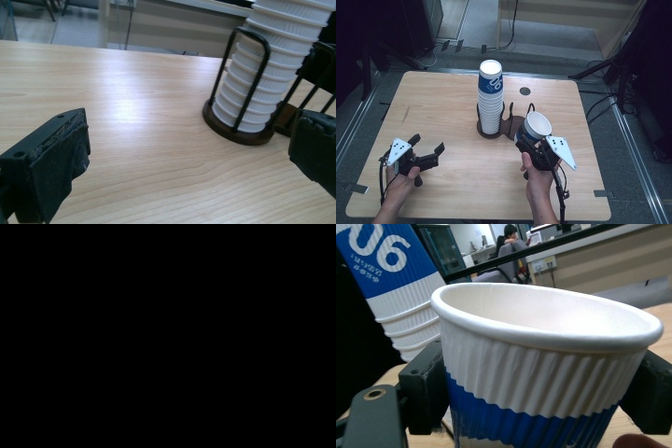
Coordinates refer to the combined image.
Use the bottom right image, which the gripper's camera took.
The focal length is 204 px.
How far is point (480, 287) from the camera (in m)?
0.101
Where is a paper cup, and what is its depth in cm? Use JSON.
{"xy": [540, 364], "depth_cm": 5.0}
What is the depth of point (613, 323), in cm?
9.0
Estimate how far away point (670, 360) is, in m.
0.315
